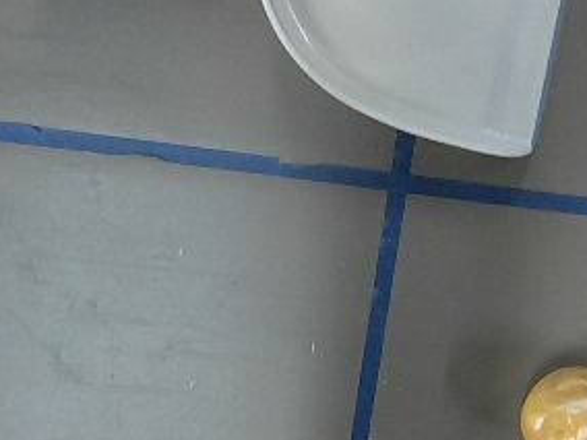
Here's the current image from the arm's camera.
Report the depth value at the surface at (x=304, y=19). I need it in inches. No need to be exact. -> 19in
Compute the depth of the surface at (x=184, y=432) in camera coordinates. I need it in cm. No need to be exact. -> 51cm
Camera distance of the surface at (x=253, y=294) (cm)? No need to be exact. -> 50cm
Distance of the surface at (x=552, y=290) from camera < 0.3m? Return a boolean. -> false
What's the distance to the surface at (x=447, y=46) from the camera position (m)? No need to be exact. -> 0.48m
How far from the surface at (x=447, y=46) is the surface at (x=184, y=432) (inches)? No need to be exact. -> 10in
